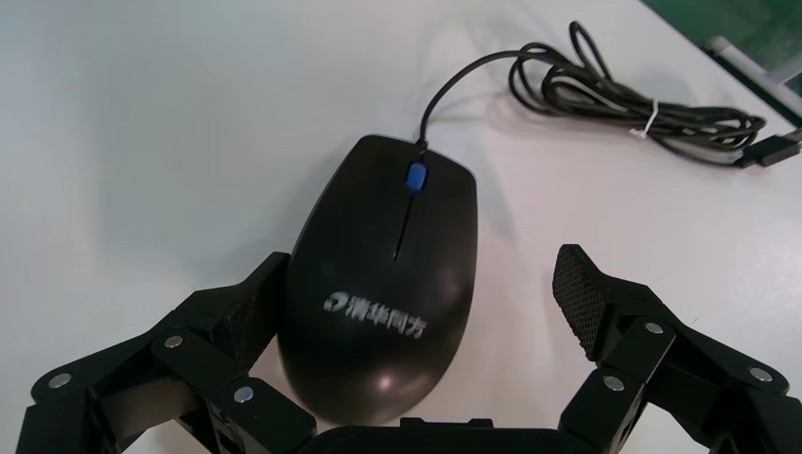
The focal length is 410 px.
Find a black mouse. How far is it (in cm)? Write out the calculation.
Location: (382, 262)
Edges: (289, 268), (471, 298)
Span in pixels = sqrt((471 - 289)**2 + (298 - 268)**2) = 184 px
Actual span ~ 6.2 cm
Distance = focal length * actual span / span in pixels = 410 * 6.2 / 184 = 13.8 cm
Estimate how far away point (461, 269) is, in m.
0.143
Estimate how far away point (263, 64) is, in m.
0.193
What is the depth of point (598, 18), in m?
0.284
